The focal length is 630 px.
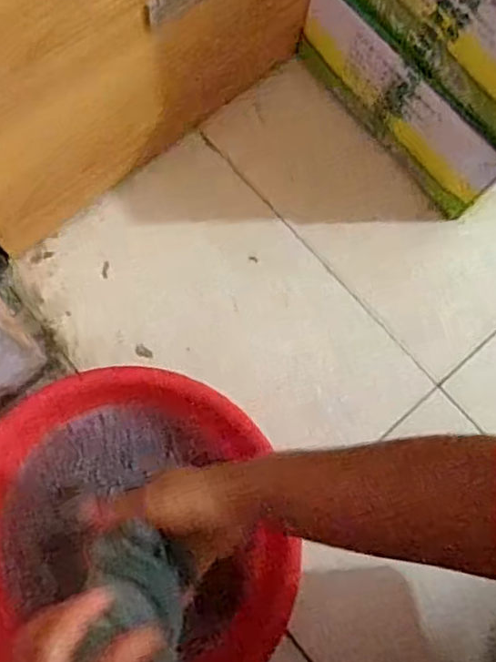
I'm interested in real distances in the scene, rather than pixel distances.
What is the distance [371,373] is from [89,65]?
425 mm

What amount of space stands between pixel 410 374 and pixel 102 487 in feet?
1.137

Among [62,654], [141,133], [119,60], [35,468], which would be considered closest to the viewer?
[62,654]

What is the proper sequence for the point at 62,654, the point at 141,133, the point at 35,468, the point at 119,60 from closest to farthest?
the point at 62,654 < the point at 119,60 < the point at 35,468 < the point at 141,133

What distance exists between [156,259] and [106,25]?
28.5 centimetres

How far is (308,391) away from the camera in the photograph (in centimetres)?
70.7

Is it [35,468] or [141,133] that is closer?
[35,468]

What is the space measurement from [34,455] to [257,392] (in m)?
0.250

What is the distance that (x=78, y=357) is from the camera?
69.3 cm

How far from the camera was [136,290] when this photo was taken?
2.359 ft

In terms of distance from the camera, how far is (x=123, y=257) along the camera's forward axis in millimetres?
726

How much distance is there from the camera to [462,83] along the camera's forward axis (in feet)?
1.985

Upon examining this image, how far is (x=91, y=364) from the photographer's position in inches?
27.33

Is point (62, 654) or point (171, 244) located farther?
point (171, 244)

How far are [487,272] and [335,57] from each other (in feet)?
1.009

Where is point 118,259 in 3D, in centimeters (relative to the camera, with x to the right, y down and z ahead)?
(-15.3, -8.5, 72.5)

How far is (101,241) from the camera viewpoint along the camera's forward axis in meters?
0.727

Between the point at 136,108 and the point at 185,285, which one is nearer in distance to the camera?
the point at 136,108

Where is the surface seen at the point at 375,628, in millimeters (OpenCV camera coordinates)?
(127, 301, 660)

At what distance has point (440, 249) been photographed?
0.744 m

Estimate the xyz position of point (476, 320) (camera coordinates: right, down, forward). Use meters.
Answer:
(0.271, -0.015, 0.771)

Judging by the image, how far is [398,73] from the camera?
662 mm

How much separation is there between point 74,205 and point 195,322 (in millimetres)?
201
